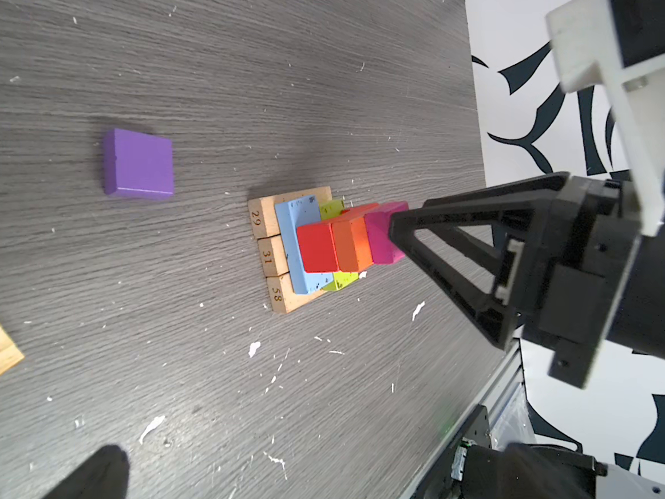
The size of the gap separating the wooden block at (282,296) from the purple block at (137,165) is 8.9 cm.
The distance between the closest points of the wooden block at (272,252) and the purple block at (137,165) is 7.2 cm.
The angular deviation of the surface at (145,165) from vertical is 89°.
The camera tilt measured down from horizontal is 39°.
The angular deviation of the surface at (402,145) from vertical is 90°.
